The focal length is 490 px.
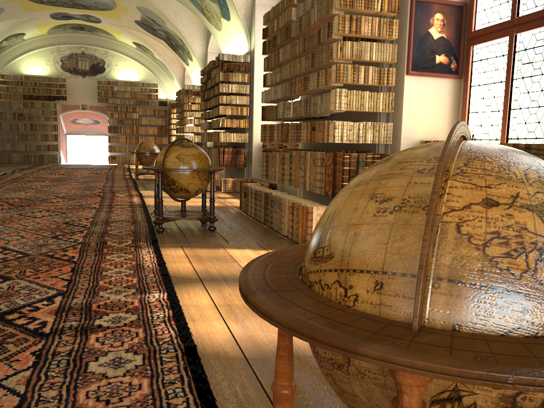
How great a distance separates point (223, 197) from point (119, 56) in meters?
20.4

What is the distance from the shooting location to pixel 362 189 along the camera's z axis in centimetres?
132

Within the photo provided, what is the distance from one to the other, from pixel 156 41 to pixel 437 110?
23.0 m

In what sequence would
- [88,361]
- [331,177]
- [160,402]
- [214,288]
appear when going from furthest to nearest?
[331,177]
[214,288]
[88,361]
[160,402]

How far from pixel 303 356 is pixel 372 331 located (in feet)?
7.57

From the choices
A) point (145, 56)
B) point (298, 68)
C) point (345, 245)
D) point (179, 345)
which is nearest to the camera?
point (345, 245)

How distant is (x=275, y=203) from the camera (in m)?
7.75

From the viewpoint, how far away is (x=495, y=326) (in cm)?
102

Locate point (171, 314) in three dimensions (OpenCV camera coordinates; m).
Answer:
(-0.79, 0.87, 3.87)

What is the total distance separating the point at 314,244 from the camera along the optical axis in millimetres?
1387

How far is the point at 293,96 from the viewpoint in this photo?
8384mm

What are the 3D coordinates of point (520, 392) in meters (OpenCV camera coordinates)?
(0.53, 0.40, 1.03)

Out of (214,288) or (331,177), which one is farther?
(331,177)

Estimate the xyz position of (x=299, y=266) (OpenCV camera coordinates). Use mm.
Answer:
(88, 198, 1556)

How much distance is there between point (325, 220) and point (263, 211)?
7.06 meters

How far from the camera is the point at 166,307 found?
4.03m

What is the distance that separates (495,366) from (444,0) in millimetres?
6674

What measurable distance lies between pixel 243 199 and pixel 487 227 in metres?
8.84

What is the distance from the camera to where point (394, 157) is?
138 cm

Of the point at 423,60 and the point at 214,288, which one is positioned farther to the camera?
the point at 423,60

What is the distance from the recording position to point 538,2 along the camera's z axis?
5538mm

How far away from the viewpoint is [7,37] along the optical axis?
2592 centimetres

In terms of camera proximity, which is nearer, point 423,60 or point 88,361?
point 88,361
